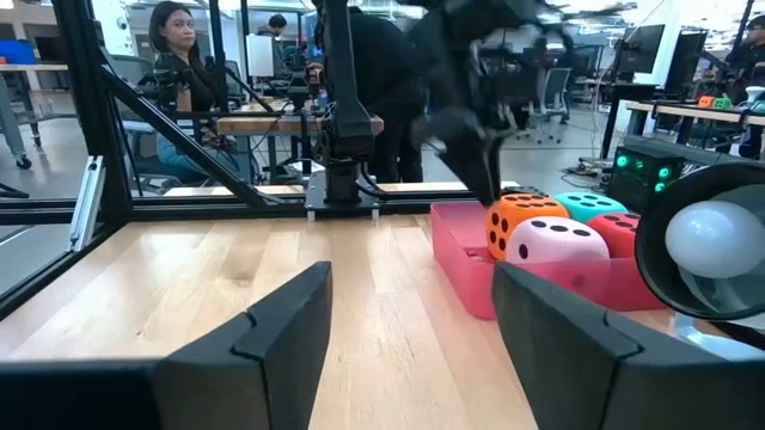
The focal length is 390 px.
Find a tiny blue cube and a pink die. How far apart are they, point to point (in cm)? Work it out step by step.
Tiny blue cube: pixel (586, 204), depth ~ 48.4 cm
Pink die: pixel (548, 238), depth ~ 39.5 cm
Gap across the image ~ 9.4 cm
Depth gap = 48.4 - 39.5 = 8.9 cm
Distance = sqrt(gap across the image**2 + depth gap**2) = sqrt(9.4**2 + 8.9**2) = 12.9 cm
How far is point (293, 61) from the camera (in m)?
2.41
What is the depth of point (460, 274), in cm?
41.6
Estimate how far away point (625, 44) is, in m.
3.52
